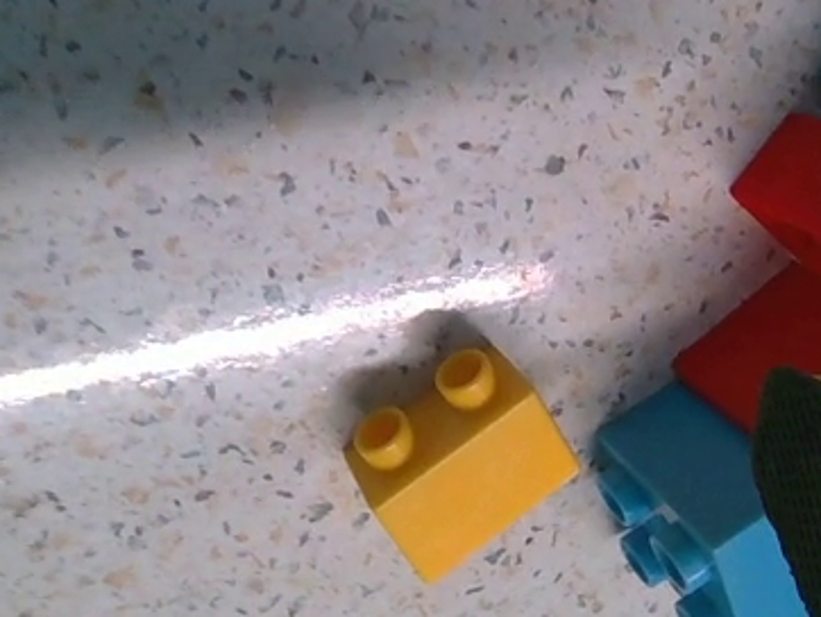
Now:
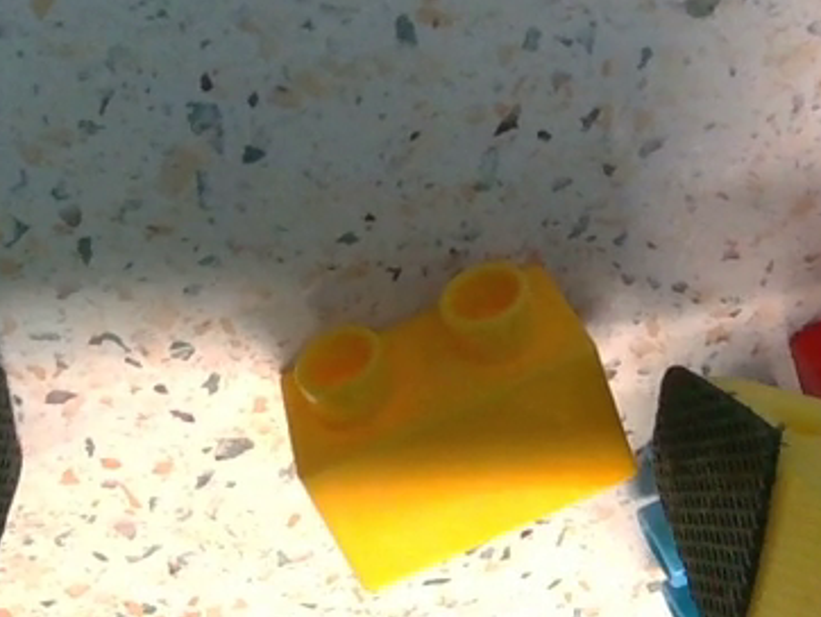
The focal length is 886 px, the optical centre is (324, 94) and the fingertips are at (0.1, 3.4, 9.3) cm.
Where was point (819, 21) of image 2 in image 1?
[629, 160]
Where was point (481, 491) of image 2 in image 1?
[486, 503]
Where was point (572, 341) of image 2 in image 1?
[523, 396]
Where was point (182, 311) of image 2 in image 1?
[275, 421]
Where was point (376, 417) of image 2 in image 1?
[411, 462]
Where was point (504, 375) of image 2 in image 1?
[485, 422]
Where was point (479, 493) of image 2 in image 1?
[485, 504]
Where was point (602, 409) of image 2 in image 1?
[549, 430]
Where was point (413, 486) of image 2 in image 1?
[443, 503]
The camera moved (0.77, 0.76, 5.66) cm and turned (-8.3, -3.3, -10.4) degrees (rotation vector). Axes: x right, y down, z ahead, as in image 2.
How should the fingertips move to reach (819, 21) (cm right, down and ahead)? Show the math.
In image 1: (629, 160)
Lens distortion: small
With the camera's turn undone = (629, 160) rotated by (8.3, 3.3, 10.4) degrees = (680, 92)
Parallax in x = 680 - 819 = -139 px
Pixels from centre = 680 - 324 = 356 px
Depth = (focal length * move right - pixels from centre * move ahead) / parallax = (886 * 0.77 - 356 * 5.66) / (-139) = (682.22 - 2014.96) / (-139) = -1332.74 / (-139) = 9.6 cm
Right of the camera = (x - centre x) * depth / focal length = (819 - 324) * 9.6 / 886 = 5.4 cm
Down from the camera = (y - centre y) * depth / focal length = (21 - 94) * 9.6 / 886 = -0.8 cm
From the fingertips = (right, down, depth) - fingertips = (5.4, -0.8, 9.6) - (0.1, 3.4, 9.3) = (5.3, -4.2, 0.3) cm
Would closing now pinch that exact spot? no
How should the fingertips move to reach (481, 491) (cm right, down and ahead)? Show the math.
In image 1: (486, 503)
Lens distortion: small
With the camera's turn undone = (486, 503) rotated by (8.3, 3.3, 10.4) degrees = (466, 385)
Parallax in y = 385 - 491 = -106 px
Pixels from centre = 385 - 94 = 291 px
Depth = (focal length * move down - pixels from centre * move ahead) / parallax = (886 * 0.76 - 291 * 5.66) / (-106) = (673.36 - 1647.06) / (-106) = -973.7 / (-106) = 9.2 cm
Right of the camera = (x - centre x) * depth / focal length = (481 - 324) * 9.2 / 886 = 1.6 cm
Down from the camera = (y - centre y) * depth / focal length = (491 - 94) * 9.2 / 886 = 4.1 cm
From the fingertips = (right, down, depth) - fingertips = (1.6, 4.1, 9.2) - (0.1, 3.4, 9.3) = (1.5, 0.7, -0.1) cm
Would closing now pinch that exact spot? yes
